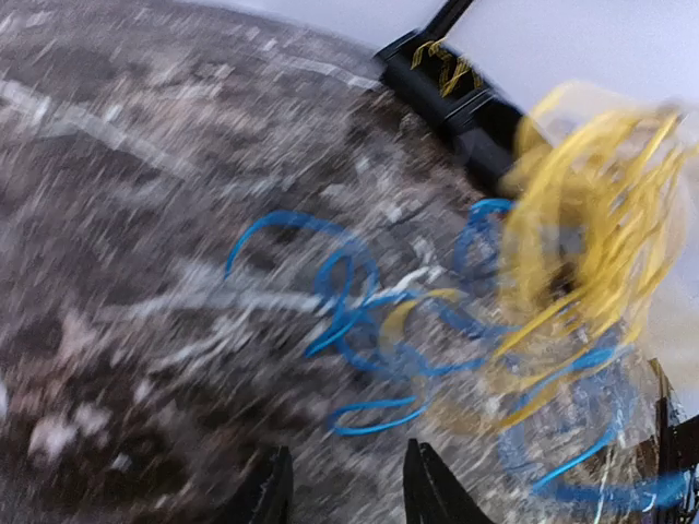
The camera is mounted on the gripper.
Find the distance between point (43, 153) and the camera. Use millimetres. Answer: ~127 mm
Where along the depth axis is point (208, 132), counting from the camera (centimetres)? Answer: ~19.5 cm
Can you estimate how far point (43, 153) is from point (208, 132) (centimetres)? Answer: ~9.4 cm
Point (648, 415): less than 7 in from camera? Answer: No
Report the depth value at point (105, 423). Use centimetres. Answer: ~9.1 cm
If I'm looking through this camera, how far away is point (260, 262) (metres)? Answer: ~0.162 m
